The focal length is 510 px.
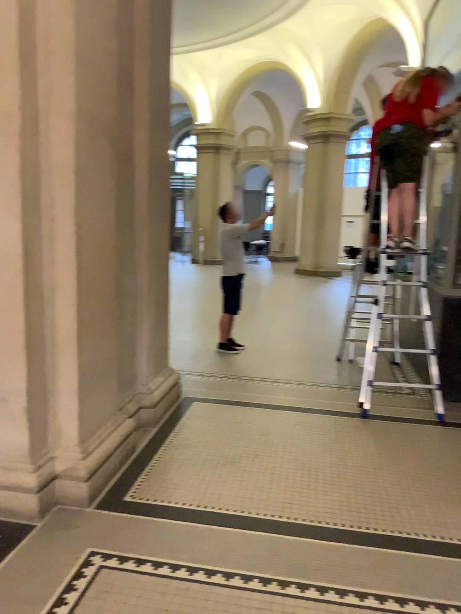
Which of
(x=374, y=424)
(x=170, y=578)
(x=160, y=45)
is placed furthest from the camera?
(x=374, y=424)

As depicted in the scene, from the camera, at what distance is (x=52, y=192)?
2.53 metres

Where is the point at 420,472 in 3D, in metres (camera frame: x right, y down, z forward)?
(1.17, 1.04, 3.15)

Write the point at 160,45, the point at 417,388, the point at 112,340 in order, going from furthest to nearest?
the point at 417,388 > the point at 160,45 > the point at 112,340

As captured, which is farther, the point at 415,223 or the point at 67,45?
the point at 415,223

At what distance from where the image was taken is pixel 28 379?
255 cm

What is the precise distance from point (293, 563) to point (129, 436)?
55.7 inches

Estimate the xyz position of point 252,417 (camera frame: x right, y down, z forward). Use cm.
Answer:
(16, 88, 399)

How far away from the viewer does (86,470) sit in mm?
2695

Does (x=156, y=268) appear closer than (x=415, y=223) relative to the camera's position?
Yes

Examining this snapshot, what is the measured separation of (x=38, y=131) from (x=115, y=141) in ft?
2.58

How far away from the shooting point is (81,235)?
8.62 feet

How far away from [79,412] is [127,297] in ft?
3.21

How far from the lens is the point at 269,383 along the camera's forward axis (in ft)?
15.6

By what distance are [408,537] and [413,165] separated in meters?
2.95

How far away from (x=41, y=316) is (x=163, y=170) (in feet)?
5.62

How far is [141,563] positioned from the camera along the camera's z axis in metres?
2.25

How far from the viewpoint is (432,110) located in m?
4.05

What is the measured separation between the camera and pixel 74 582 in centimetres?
211

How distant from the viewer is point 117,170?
3.25 m

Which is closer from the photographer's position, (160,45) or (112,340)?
(112,340)

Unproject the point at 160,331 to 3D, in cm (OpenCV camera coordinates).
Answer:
(-58, 21, 422)

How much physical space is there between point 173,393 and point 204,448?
801mm
